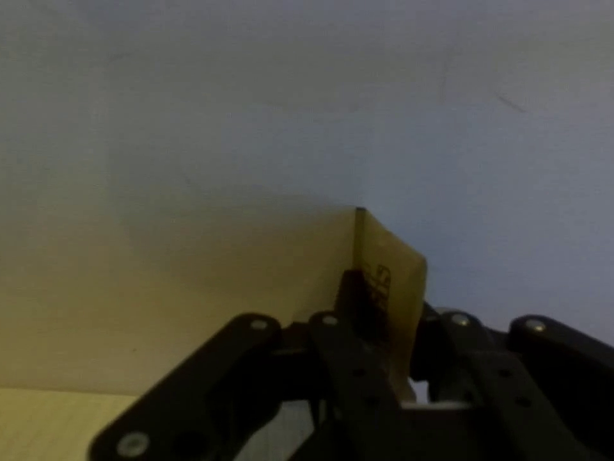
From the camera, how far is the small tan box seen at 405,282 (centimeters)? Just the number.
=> 13
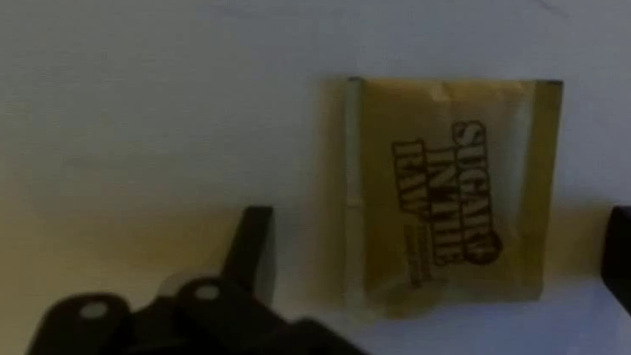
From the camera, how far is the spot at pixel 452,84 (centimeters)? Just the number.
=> 15
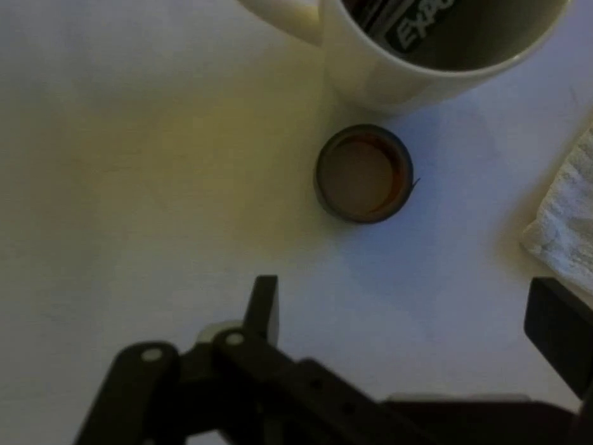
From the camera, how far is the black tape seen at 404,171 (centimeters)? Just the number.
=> 22
